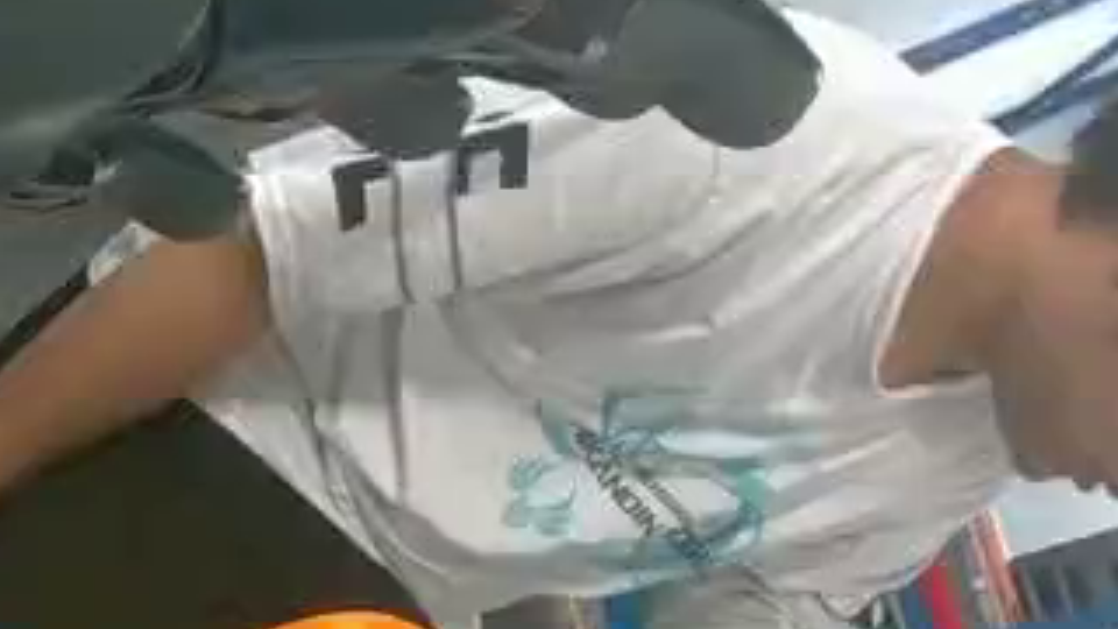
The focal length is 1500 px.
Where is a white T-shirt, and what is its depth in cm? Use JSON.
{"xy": [564, 396], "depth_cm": 74.7}
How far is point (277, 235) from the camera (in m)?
0.700
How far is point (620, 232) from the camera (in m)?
0.677
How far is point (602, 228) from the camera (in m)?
0.674
